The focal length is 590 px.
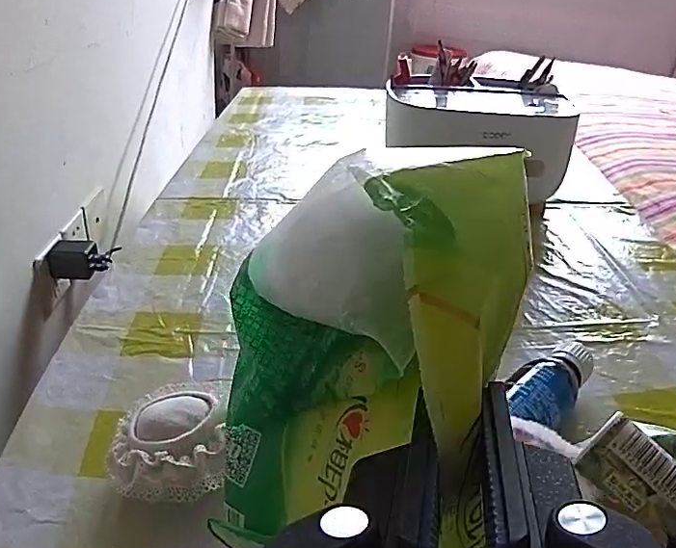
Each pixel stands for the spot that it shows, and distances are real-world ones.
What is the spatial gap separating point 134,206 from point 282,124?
41.5 cm

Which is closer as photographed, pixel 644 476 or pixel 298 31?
pixel 644 476

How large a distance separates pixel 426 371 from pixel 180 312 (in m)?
0.385

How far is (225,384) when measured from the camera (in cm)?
38.4

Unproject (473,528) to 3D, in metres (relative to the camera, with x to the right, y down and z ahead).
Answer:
(0.024, 0.048, 0.102)

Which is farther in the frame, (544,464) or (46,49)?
(46,49)

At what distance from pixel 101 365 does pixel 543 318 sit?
0.337 meters

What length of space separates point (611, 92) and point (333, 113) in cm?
68.3

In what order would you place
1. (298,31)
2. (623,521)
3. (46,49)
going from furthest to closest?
(298,31) > (46,49) > (623,521)

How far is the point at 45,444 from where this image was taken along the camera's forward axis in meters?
0.329

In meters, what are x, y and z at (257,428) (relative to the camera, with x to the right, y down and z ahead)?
(-0.021, 0.039, 0.147)

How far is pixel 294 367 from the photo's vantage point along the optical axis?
0.137 m

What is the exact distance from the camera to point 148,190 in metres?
1.210

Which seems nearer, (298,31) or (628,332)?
(628,332)

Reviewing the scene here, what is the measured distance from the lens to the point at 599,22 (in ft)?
8.471

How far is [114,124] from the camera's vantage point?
100.3 centimetres

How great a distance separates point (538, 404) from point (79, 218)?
79.0cm

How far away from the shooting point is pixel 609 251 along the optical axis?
548mm

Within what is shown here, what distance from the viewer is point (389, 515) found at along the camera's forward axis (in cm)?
8.3

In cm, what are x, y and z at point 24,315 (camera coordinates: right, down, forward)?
(-41.9, 5.5, 70.8)

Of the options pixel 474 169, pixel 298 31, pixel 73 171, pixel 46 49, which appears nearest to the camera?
pixel 474 169

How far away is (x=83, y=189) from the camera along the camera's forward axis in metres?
0.891
